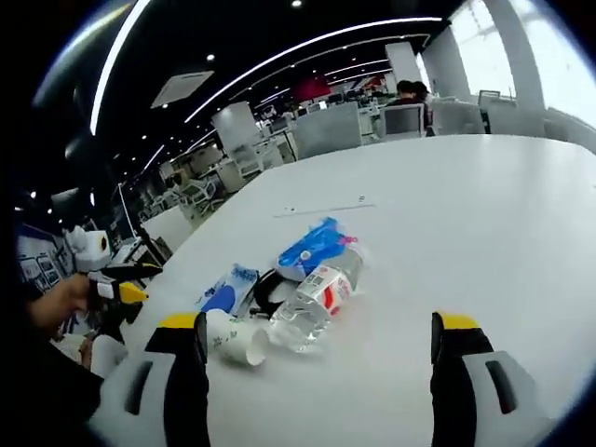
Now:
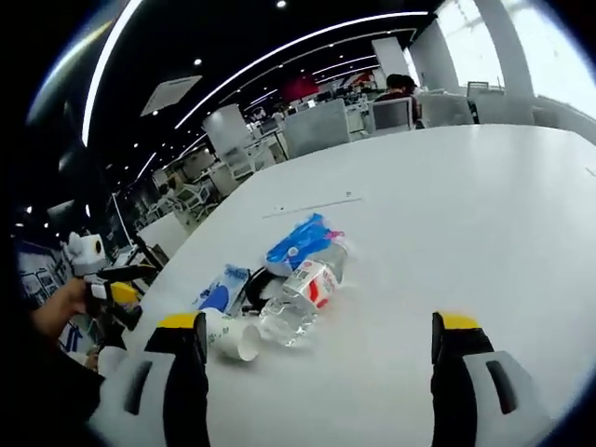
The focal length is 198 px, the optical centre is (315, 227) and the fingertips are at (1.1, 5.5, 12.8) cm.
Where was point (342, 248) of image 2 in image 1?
[357, 254]
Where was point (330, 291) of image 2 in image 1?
[344, 299]
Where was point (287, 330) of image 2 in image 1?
[298, 336]
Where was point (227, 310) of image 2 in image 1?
[234, 312]
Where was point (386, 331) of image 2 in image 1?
[399, 340]
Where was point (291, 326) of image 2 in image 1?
[303, 332]
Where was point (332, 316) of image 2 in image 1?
[345, 323]
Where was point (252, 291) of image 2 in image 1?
[261, 292]
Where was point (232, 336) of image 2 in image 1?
[240, 340]
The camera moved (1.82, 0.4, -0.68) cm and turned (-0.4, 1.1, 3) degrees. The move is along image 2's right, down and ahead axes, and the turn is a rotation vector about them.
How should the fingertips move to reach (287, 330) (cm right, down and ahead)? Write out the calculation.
Match in image 1: (298, 336)
Lens distortion: too large to triangulate
Depth ≈ 22.9 cm
Right of the camera ≈ -3.7 cm
Down from the camera ≈ 13.3 cm
Offset = (right, down, depth) − fingertips = (-3.7, 13.3, 22.9) − (1.1, 5.5, 12.8) = (-4.8, 7.8, 10.1) cm
Between the fingers? no
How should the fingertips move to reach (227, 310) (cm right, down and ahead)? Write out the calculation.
Match in image 1: (234, 312)
Lens distortion: too large to triangulate
Depth ≈ 30.2 cm
Right of the camera ≈ -15.6 cm
Down from the camera ≈ 14.7 cm
Offset = (right, down, depth) − fingertips = (-15.6, 14.7, 30.2) − (1.1, 5.5, 12.8) = (-16.7, 9.2, 17.4) cm
Between the fingers? no
